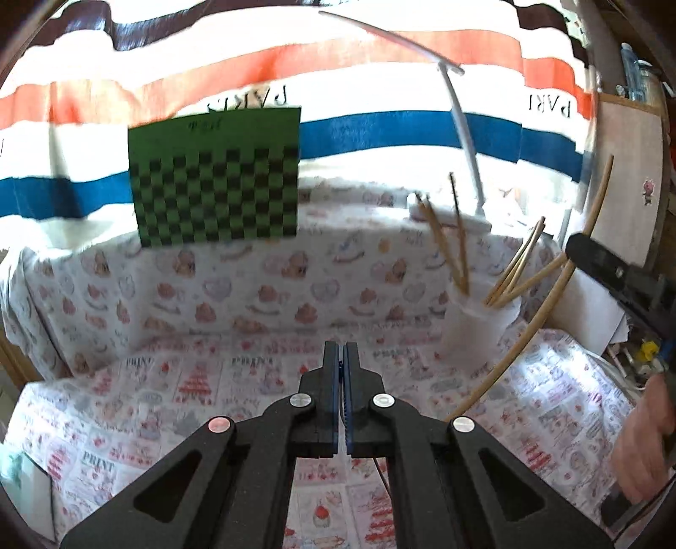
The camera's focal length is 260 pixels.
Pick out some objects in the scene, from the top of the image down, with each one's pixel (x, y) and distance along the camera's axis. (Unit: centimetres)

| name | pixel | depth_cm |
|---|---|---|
| green checkered board | [228, 175] | 20.9 |
| white plastic cup | [472, 331] | 26.2 |

